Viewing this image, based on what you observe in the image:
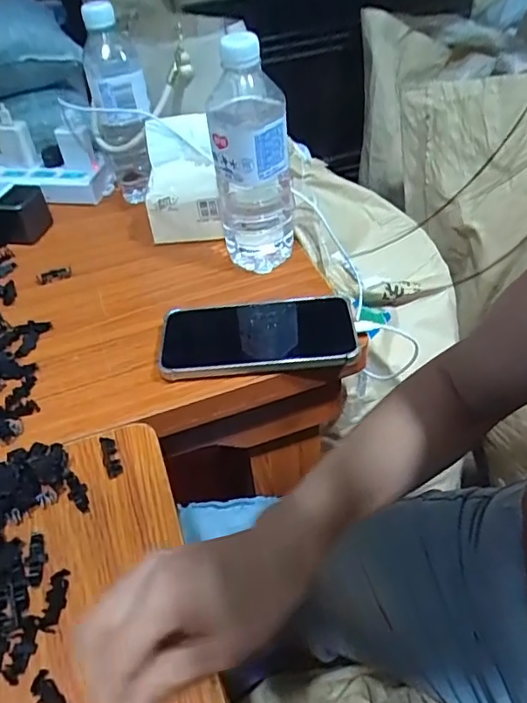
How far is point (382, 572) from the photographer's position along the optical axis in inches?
18.58

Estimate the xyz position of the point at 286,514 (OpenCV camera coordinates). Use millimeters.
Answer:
(13, 91, 309)

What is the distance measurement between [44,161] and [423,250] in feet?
1.71

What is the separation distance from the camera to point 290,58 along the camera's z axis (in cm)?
115.2

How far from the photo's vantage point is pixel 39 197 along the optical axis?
651 millimetres

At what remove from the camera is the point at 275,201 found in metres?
0.53

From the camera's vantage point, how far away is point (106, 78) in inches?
23.70

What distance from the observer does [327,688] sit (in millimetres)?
522

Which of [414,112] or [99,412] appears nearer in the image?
[99,412]

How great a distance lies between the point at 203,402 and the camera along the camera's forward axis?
0.45 m

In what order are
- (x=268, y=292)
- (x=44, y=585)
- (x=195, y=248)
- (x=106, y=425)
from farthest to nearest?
1. (x=195, y=248)
2. (x=268, y=292)
3. (x=106, y=425)
4. (x=44, y=585)

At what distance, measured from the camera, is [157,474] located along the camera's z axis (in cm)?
39.8

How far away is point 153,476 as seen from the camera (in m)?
0.40

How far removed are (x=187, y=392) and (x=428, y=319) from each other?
0.39 meters

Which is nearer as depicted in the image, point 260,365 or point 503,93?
point 260,365

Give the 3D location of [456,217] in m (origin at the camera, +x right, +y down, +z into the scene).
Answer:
(0.323, -0.224, 0.918)

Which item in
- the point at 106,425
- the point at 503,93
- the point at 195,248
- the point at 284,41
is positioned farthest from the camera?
the point at 284,41

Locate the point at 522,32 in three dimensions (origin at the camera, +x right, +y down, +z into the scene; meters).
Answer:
(0.762, -0.940, 1.621)

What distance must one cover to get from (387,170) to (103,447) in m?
1.00

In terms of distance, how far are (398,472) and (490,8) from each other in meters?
2.18

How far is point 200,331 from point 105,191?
281mm

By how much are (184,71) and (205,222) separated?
0.17m
